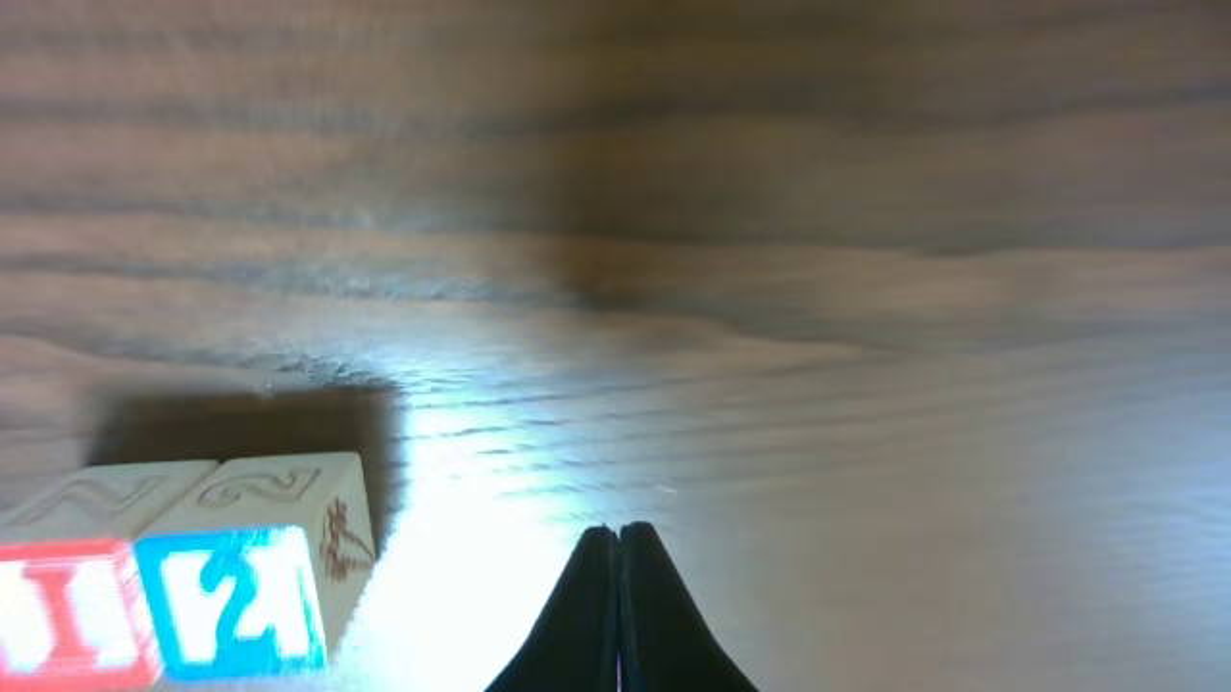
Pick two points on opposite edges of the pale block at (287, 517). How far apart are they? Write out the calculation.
Physical span ≈ 3.6 cm
Edges: (215, 473), (369, 568)
Span in pixels = √((369 − 215)² + (568 − 473)²) = 181 px
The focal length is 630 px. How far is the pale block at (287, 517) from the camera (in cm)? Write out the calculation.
Distance = focal length × physical span / span in pixels = 630 × 3.6 / 181 = 12.5 cm
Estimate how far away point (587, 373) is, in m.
0.132
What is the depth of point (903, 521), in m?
0.146
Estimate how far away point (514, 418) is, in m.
0.134
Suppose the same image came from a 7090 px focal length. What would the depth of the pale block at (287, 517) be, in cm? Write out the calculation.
Distance = focal length × physical span / span in pixels = 7090 × 3.6 / 181 = 141.0 cm
